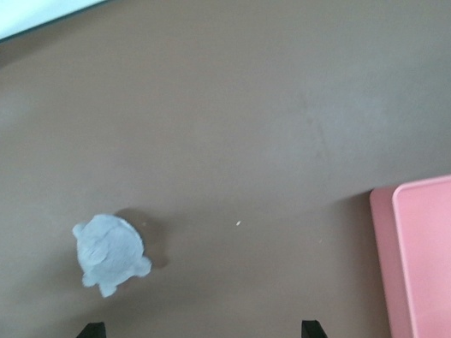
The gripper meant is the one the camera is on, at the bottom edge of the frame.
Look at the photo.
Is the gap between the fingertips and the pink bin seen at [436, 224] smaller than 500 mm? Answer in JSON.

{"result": true}

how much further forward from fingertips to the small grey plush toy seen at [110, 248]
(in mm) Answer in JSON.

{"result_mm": 278}

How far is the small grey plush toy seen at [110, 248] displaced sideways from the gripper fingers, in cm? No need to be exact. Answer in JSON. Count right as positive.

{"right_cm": -14}

